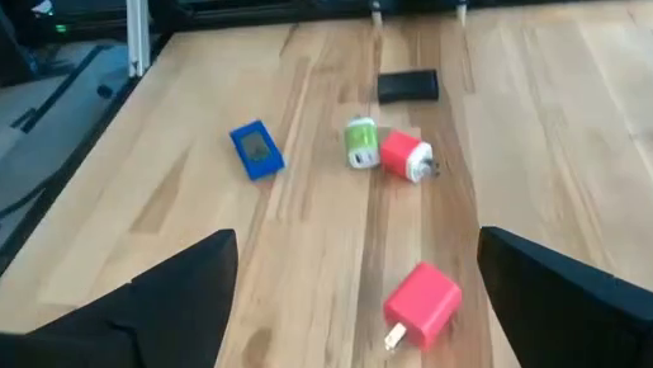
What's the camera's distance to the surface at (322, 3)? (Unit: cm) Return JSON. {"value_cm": 54.5}
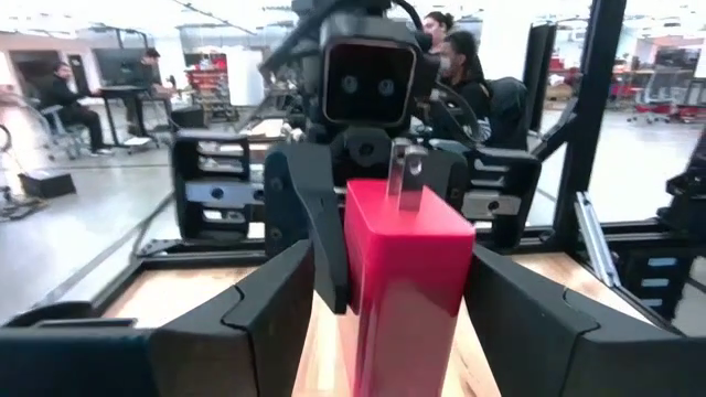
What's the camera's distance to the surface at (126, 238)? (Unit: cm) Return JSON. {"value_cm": 264.7}
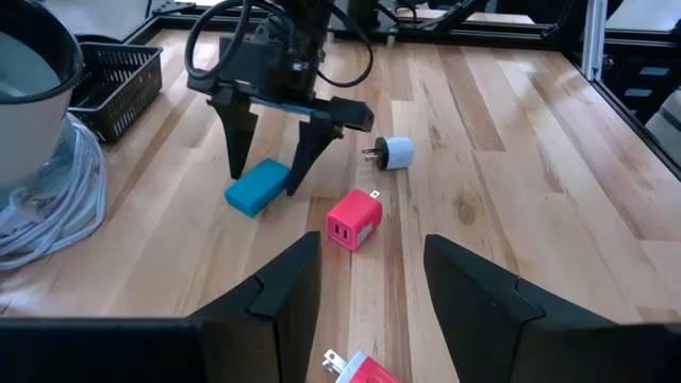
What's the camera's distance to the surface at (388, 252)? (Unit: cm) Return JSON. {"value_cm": 31.1}
